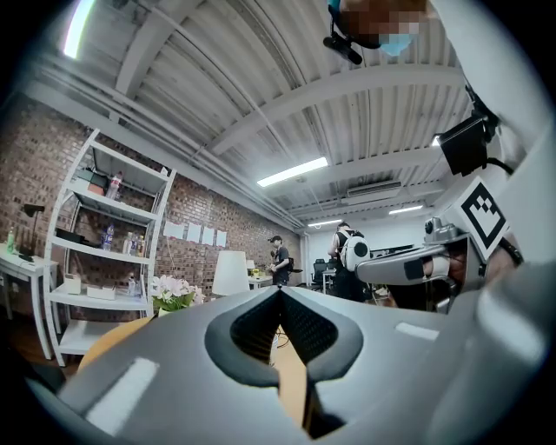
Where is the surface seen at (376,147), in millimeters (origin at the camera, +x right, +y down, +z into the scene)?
(1817, -1369, 1855)

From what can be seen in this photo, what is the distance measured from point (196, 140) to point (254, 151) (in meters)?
1.023

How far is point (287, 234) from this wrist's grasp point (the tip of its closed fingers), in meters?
4.814

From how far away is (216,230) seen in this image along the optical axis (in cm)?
225.1

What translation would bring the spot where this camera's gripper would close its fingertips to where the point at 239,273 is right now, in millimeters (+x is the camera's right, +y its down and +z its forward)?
(-155, 147, 369)

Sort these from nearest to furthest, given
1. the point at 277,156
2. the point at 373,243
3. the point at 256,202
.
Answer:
the point at 277,156 → the point at 256,202 → the point at 373,243

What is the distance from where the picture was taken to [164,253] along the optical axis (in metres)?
1.410

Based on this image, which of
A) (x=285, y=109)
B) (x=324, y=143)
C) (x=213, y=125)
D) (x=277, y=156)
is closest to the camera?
(x=285, y=109)

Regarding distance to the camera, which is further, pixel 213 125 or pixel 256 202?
pixel 256 202

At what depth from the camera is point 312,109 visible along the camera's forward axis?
1.420 m

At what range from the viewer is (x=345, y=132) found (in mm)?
1707

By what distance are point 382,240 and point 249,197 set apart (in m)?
4.770

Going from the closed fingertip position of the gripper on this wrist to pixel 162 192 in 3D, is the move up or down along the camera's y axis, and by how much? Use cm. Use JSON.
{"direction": "up", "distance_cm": 46.9}

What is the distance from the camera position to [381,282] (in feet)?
0.368

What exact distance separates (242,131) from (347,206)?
3471 millimetres

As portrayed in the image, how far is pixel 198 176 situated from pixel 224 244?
4.351 feet

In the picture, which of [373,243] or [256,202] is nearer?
[256,202]

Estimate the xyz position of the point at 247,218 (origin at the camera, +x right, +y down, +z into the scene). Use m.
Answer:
(-0.714, -0.081, 3.057)

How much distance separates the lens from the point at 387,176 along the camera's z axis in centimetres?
255.5

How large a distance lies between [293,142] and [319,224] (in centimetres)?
318.4

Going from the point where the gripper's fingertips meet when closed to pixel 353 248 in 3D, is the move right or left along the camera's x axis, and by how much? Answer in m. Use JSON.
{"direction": "right", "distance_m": 0.862}

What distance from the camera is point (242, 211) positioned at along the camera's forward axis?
294.9cm

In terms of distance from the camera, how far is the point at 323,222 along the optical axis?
4.503 m

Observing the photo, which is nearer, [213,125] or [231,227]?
[213,125]

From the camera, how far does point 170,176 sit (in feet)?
3.644

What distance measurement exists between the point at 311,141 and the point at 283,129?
512 millimetres

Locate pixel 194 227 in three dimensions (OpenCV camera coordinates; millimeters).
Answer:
(-1315, 84, 1868)
